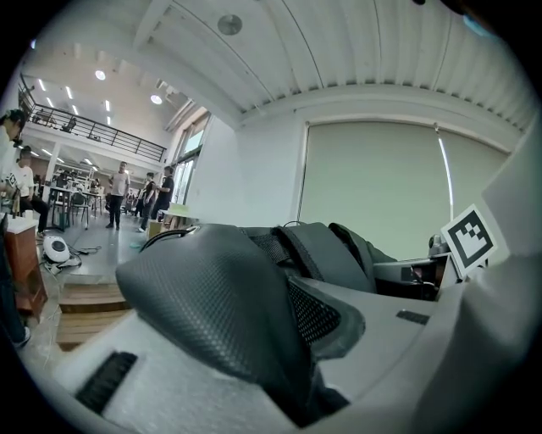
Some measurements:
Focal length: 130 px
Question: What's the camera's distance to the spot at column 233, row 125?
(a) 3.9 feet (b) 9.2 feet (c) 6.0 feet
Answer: c

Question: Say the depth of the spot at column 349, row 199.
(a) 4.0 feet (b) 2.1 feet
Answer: a

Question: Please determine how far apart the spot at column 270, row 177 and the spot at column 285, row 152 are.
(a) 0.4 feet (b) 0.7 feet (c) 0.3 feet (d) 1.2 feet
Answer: d

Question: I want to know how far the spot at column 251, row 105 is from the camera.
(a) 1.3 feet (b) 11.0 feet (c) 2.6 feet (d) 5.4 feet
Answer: d

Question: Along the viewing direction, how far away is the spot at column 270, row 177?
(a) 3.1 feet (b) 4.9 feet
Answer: b

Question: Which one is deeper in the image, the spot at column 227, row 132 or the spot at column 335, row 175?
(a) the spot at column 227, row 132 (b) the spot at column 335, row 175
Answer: a

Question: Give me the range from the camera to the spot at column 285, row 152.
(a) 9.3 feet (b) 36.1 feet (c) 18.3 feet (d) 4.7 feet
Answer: d

